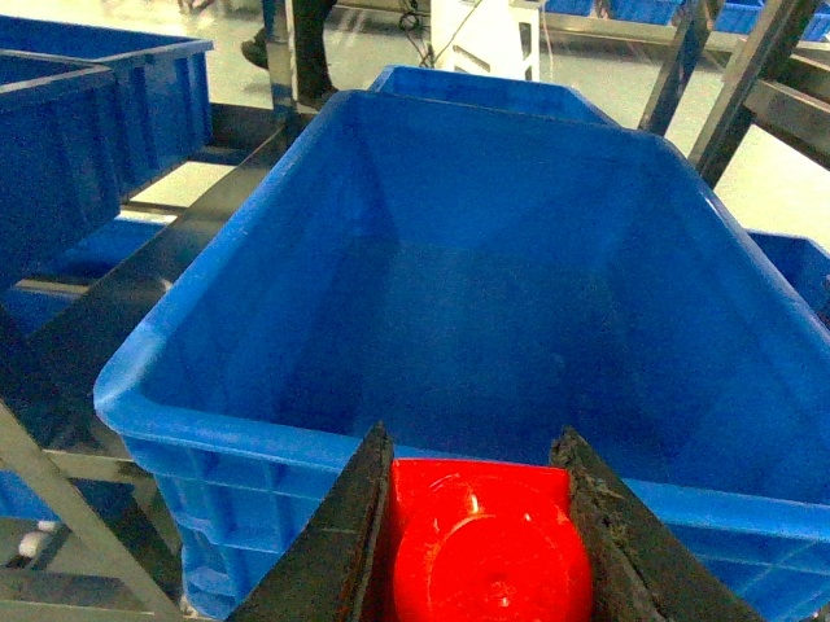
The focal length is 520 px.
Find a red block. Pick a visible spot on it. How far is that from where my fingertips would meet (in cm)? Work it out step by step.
Where the fingertips would meet: at (468, 440), depth ≈ 10.1 cm
Red block: at (486, 544), depth ≈ 7.0 cm
Ahead = object depth − fingertip depth = 7.0 − 10.1 = -3.1 cm
Right of the fingertips ≈ 0.0 cm
Down from the fingertips ≈ 0.7 cm
Straight-line distance = √(ahead² + right² + down²) = √((-3.1)² + 0.0² + 0.7²) = 3.2 cm
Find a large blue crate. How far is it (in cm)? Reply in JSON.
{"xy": [493, 272], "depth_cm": 58.5}
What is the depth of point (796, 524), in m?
0.174
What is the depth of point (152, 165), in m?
0.777
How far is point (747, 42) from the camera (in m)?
0.796
